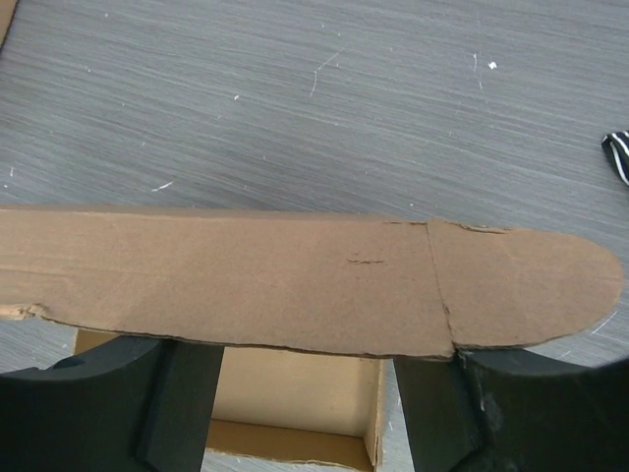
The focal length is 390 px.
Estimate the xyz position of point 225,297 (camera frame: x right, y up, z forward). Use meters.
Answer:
(-0.021, -0.014, 0.098)

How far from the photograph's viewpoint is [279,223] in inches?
4.51

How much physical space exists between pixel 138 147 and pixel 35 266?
0.341m

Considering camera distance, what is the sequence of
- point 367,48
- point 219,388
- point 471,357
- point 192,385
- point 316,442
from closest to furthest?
point 471,357
point 192,385
point 316,442
point 219,388
point 367,48

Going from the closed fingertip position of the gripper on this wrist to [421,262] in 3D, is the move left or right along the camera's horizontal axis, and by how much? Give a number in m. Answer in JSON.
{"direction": "right", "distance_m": 0.032}

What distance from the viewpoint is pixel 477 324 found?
9.0 cm

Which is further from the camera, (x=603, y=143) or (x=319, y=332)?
(x=603, y=143)

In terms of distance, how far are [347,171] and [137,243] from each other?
11.39 inches

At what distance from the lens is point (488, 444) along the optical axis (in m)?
0.067

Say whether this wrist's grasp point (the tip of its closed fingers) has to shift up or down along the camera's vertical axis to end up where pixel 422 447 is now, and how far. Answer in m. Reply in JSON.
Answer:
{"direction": "down", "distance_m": 0.038}

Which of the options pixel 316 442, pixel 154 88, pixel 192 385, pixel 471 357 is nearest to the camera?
pixel 471 357

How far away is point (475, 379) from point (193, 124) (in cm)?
40.3

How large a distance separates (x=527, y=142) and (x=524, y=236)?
0.978 feet

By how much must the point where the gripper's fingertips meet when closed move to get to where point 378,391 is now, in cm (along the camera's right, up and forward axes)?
(6.2, -11.2, 18.1)

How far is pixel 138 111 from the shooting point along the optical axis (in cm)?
42.3

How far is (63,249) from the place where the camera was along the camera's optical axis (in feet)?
0.374

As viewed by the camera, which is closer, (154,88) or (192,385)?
(192,385)

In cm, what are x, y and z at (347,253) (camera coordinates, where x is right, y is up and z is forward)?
(1.1, -0.3, 10.7)

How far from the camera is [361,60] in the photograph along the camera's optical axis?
1.300 feet

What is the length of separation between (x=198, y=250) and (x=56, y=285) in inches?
1.56

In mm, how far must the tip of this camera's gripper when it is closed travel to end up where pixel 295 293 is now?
52

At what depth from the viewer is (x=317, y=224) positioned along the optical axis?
0.114 meters

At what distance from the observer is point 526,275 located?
0.337 ft

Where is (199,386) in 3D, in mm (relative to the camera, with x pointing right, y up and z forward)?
(-32, -43, 112)

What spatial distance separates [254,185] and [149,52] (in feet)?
0.673

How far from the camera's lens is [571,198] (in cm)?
34.7

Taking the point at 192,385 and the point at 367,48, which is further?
the point at 367,48
